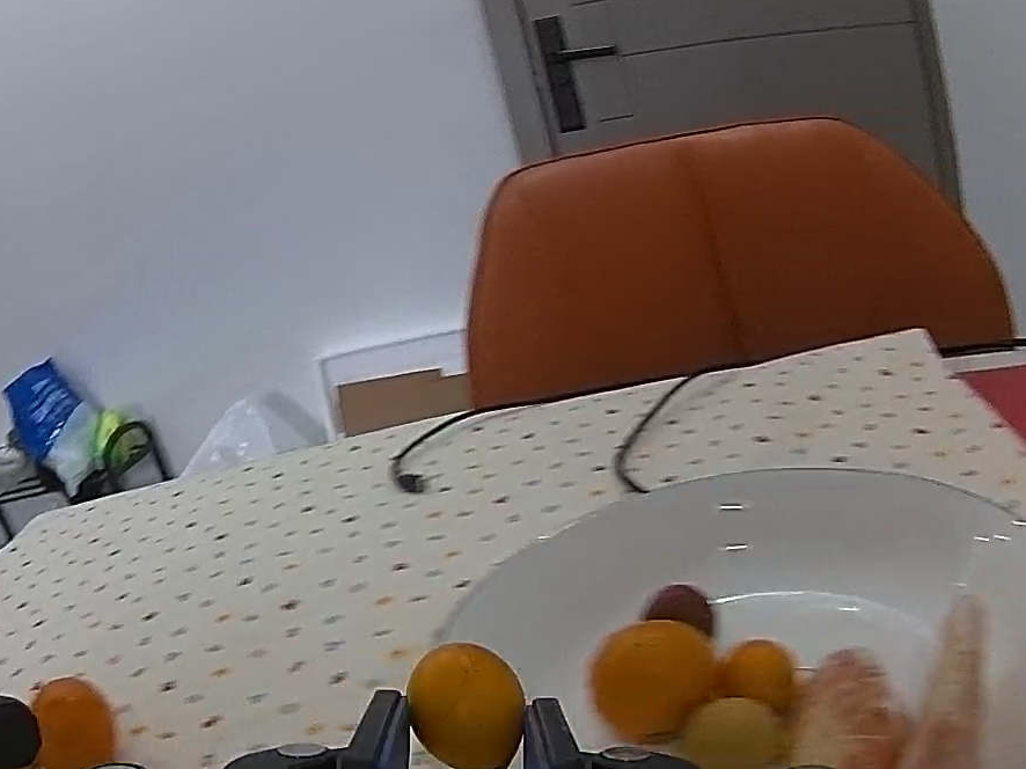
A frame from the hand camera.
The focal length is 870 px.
Would you mind estimating how wide the small orange @ (651, 674) is in millimeters? Return JSON. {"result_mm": 38}
Do you think the small orange @ (651, 674) or the white bowl @ (811, 559) is closer to the camera? Return JSON. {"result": "small orange"}
